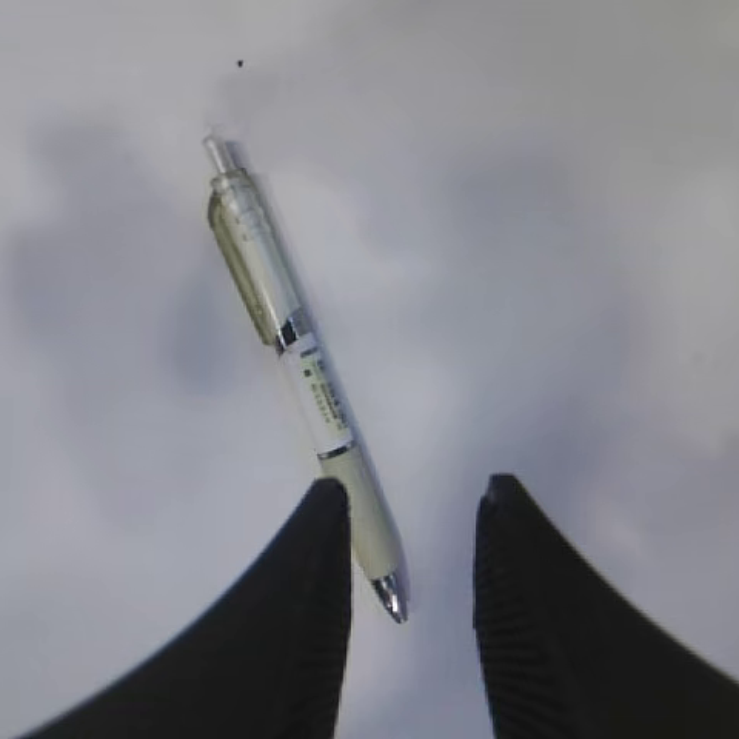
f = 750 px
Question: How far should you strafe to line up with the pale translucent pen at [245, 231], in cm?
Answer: left 4.5cm

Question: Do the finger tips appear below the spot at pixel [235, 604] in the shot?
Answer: no

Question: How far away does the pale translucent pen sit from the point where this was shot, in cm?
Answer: 21.8cm

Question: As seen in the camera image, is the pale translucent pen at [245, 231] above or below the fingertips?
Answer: above

